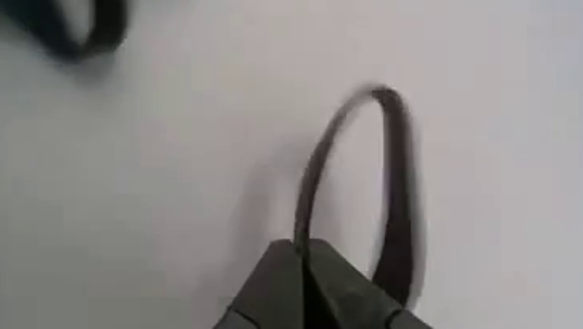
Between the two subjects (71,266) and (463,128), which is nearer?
(71,266)

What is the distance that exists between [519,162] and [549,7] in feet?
0.170

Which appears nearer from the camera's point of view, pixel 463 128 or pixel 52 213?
pixel 52 213

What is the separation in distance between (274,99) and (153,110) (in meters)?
0.032

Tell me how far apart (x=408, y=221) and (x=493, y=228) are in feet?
0.086

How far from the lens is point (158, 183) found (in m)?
0.130

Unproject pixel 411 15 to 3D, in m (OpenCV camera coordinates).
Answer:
(0.035, -0.043, 0.157)

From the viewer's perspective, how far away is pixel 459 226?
15.0 cm

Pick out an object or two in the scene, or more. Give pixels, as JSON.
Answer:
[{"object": "thin black rubber band", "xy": [371, 183]}]

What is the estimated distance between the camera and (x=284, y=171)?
13.9cm

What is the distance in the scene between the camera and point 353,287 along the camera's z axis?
8.3 centimetres

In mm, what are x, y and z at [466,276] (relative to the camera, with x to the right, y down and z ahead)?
(48, 31, 148)

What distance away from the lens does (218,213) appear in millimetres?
133

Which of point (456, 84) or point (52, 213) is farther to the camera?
point (456, 84)

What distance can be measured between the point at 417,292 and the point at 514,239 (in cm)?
3.4

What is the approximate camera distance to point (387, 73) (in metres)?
0.152

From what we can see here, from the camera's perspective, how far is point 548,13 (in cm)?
16.9

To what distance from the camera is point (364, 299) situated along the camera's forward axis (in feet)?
0.259
